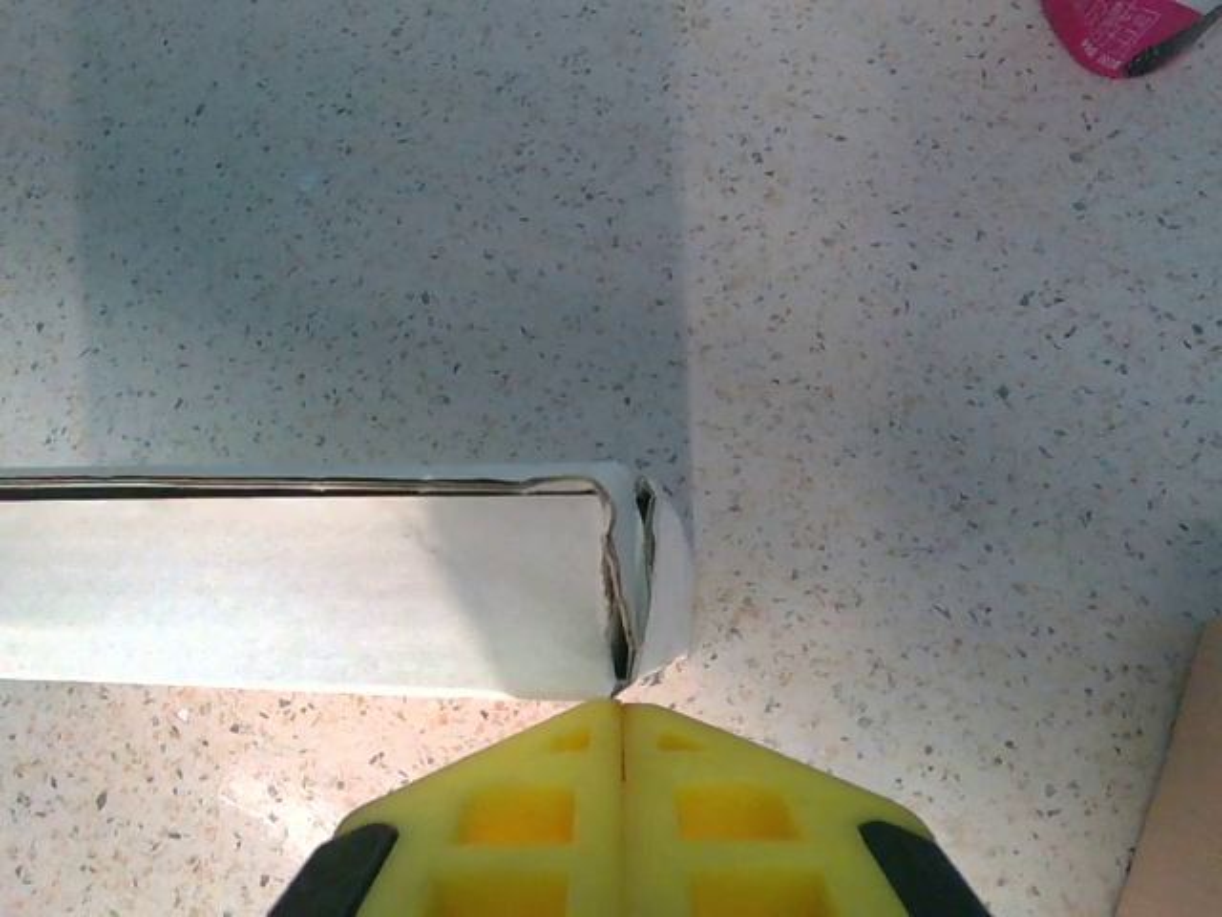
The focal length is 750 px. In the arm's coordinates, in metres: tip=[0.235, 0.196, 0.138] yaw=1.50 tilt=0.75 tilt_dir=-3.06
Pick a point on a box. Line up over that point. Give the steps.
Box: pixel (503, 581)
Where the gripper would land: (686, 709)
Error right in the picture ~ -0.015 m
Error up in the picture ~ 0.020 m
Picture right, in the arm's axes = (cos(yaw), sin(yaw)) = (cos(1.50), sin(1.50)) = (0.071, 0.997)
Picture up, in the arm's axes = (-sin(yaw), cos(yaw)) = (-0.997, 0.071)
Move = error right * picture right + error up * picture up = -0.015 * (0.071, 0.997) + 0.020 * (-0.997, 0.071) = (-0.021, -0.014) m
Goal = tip + move = (0.235, 0.196) + (-0.021, -0.014) = (0.214, 0.182) m
Length of the move = sqrt((-0.021)**2 + (-0.014)**2) = 0.025 m
Lined up before moving (within 0.02 m)? 0.025 >= 0.02, so no
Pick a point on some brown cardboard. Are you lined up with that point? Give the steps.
Brown cardboard: pixel (1177, 864)
Where the gripper would land: (686, 709)
Error right in the picture ~ 0.116 m
Error up in the picture ~ -0.035 m
Picture right, in the arm's axes = (cos(yaw), sin(yaw)) = (cos(1.50), sin(1.50)) = (0.071, 0.997)
Picture up, in the arm's axes = (-sin(yaw), cos(yaw)) = (-0.997, 0.071)
Move = error right * picture right + error up * picture up = 0.116 * (0.071, 0.997) + (-0.035) * (-0.997, 0.071) = (0.043, 0.113) m
Goal = tip + move = (0.235, 0.196) + (0.043, 0.113) = (0.278, 0.309) m
Length of the move = sqrt(0.043**2 + 0.113**2) = 0.121 m
Lined up (within 0.02 m)? 0.121 >= 0.02, so no
